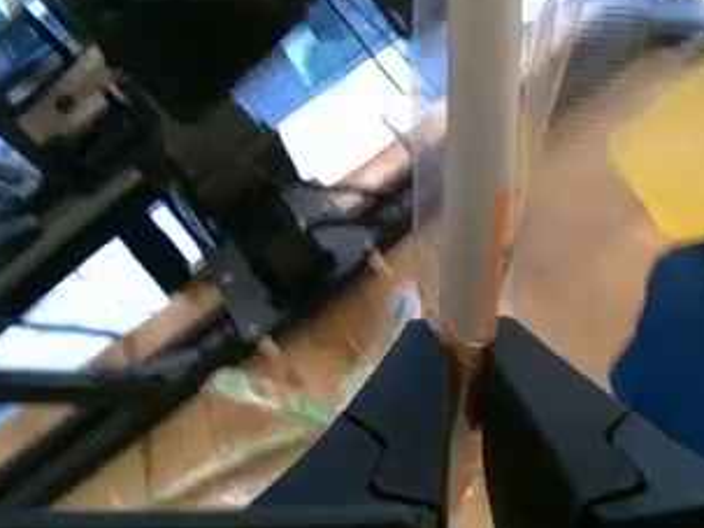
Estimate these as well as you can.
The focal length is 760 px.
Let me know the depth of the wrapped toothbrush at 475,56. Roughly is fine. Write numbers in words.
Eight centimetres.
Let me know the depth of the point at 475,63. Roughly is fine. Write numbers in words.
Eight centimetres.
Let me know the depth of the point at 549,473. Roughly is fine. Write numbers in words.
Seven centimetres.
